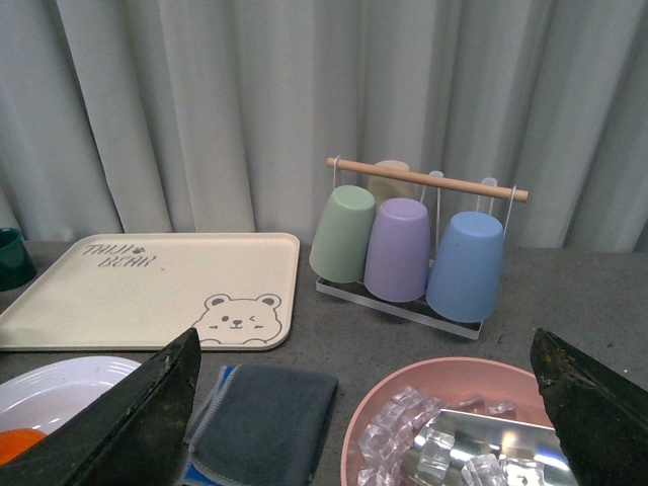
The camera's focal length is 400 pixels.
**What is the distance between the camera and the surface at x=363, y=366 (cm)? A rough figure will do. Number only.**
46

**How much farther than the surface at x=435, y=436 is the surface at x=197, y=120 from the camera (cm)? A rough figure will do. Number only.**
28

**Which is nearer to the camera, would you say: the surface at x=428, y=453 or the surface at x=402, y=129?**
surface at x=428, y=453

